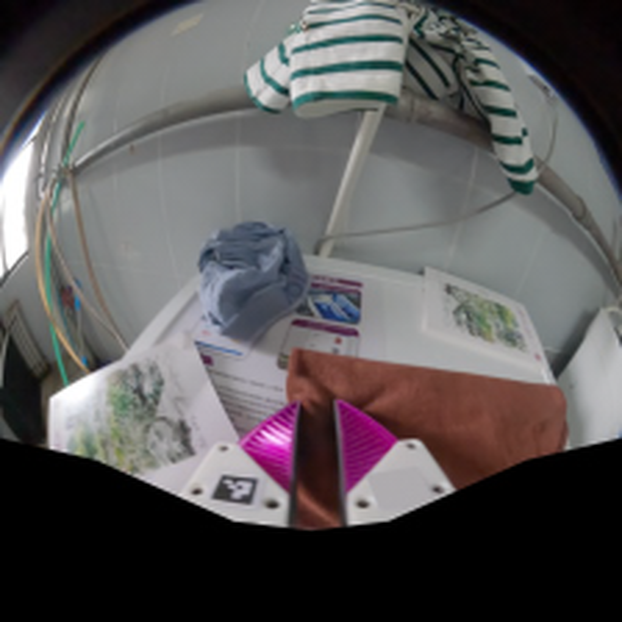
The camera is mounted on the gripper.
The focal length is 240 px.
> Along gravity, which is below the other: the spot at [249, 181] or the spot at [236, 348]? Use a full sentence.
Of the spot at [249, 181] and the spot at [236, 348], the spot at [236, 348] is lower.
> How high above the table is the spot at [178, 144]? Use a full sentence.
Relative to the table, the height of the spot at [178, 144] is 214 mm.
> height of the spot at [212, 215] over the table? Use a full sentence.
Measured up from the table, the spot at [212, 215] is at 51 mm.
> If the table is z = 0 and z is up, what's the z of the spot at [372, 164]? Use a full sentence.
Measured up from the table, the spot at [372, 164] is at 172 mm.
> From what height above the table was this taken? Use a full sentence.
The lens's height over the table is 193 mm.
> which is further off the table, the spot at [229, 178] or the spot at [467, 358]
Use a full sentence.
The one that's higher is the spot at [229, 178].
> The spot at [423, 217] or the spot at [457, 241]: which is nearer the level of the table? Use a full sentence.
Of the spot at [423, 217] and the spot at [457, 241], the spot at [457, 241] is lower.
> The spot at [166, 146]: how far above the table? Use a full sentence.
Measured up from the table, the spot at [166, 146] is at 215 mm.
